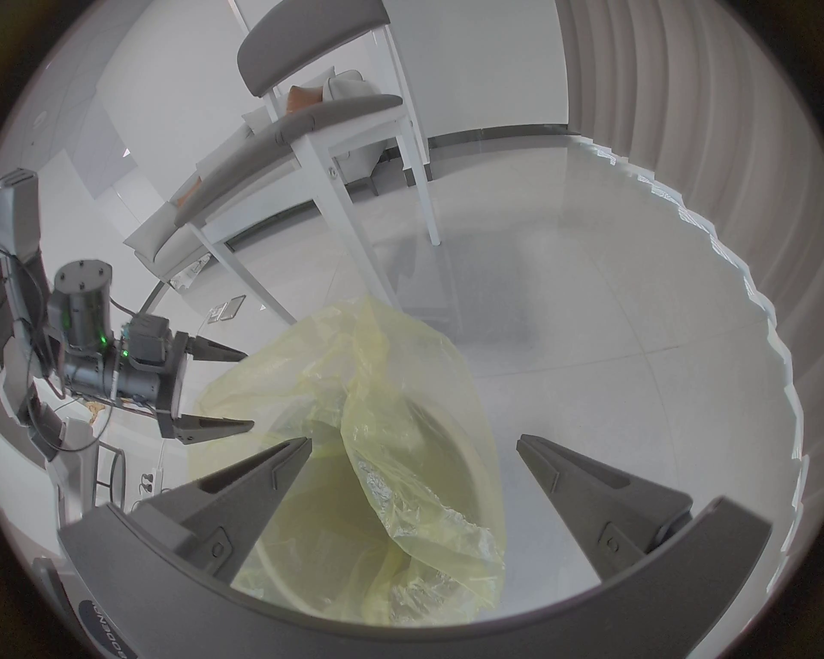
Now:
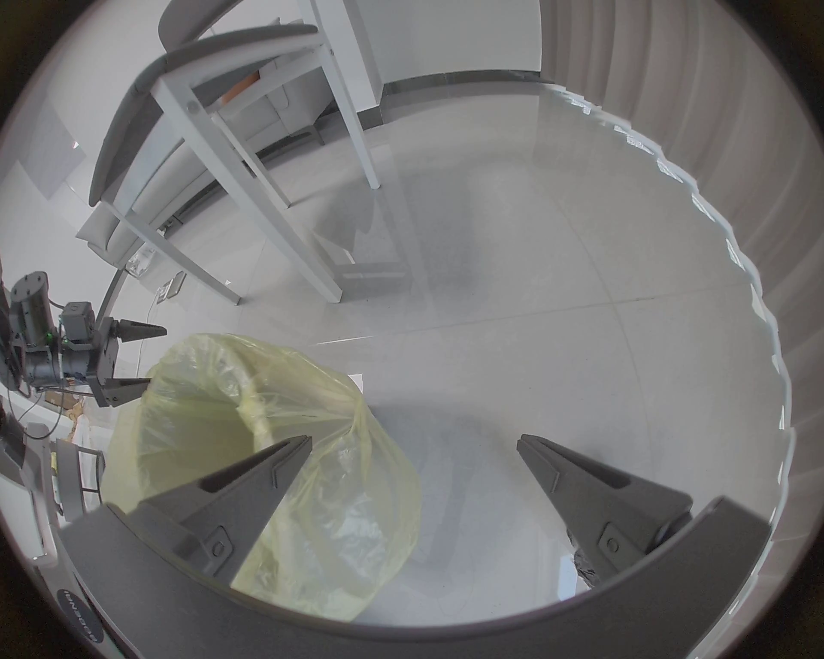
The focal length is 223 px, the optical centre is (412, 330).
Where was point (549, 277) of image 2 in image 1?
[593, 332]
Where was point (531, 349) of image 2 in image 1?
[581, 394]
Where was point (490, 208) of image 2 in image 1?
[541, 269]
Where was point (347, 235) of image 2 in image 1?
[415, 286]
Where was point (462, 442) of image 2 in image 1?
[526, 471]
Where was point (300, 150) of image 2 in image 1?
[354, 197]
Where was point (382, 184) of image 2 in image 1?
[441, 241]
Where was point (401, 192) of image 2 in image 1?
[461, 250]
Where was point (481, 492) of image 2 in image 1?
[540, 514]
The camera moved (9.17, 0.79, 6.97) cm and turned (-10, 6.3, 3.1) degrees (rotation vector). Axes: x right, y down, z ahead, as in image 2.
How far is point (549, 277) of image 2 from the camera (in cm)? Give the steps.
In image 1: (593, 332)
Lens distortion: too large to triangulate
Estimated depth ≈ 35.6 cm
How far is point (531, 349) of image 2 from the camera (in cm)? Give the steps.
In image 1: (581, 394)
Lens distortion: too large to triangulate
Estimated depth ≈ 31.7 cm
